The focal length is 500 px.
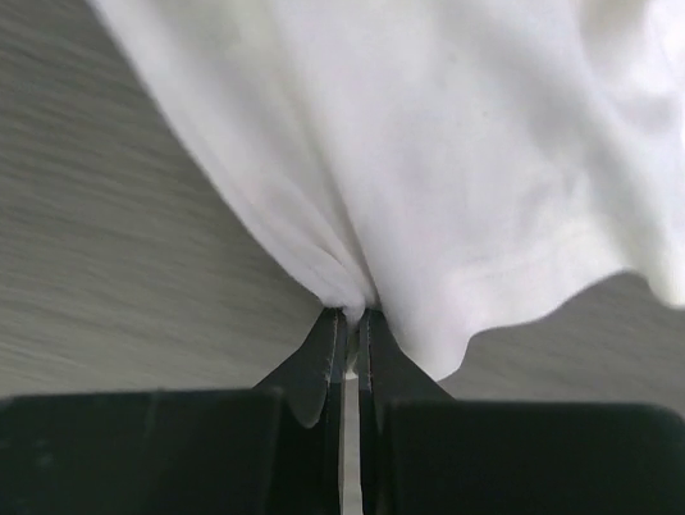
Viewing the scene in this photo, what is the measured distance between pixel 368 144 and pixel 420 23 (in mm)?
31

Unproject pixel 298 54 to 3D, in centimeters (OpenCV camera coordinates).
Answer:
(-1.0, -4.9, 12.3)

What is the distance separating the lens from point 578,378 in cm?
15.6

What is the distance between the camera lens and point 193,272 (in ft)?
0.47

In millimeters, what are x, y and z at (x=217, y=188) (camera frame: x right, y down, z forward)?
(-33, -18, 135)

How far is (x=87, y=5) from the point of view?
117mm

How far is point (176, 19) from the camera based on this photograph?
4.76 inches

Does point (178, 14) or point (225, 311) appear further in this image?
point (225, 311)

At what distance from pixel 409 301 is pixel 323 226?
0.110 feet

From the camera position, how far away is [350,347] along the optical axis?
13.7cm

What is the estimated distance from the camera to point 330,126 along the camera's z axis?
0.420 ft

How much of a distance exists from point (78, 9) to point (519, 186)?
117 mm

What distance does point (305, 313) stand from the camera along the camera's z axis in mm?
152

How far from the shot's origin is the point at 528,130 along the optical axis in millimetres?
131

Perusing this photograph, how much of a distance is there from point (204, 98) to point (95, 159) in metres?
0.03

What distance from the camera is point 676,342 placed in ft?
0.53

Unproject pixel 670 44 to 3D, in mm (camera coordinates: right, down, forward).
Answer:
(83, -54, 123)

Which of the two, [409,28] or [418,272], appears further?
[418,272]

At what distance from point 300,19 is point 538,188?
7.6 cm

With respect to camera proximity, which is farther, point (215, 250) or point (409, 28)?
point (215, 250)

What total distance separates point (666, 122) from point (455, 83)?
0.06 meters
